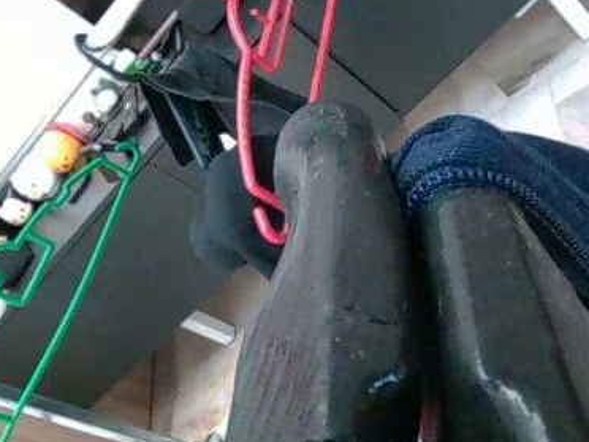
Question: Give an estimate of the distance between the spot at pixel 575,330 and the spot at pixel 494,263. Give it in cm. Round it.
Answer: Looks like 1 cm.

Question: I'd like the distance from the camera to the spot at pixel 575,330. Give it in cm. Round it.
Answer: About 6 cm.

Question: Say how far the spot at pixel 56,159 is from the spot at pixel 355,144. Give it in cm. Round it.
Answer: Roughly 140 cm.

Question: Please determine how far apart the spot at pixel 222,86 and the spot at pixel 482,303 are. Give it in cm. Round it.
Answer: About 47 cm.

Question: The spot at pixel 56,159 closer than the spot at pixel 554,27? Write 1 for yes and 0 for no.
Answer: 0

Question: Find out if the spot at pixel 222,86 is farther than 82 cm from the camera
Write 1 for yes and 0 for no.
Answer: 0

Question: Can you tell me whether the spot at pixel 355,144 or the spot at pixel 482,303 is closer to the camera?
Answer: The spot at pixel 482,303, by the look of it.

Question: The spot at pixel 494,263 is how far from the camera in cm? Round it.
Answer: About 6 cm from the camera.

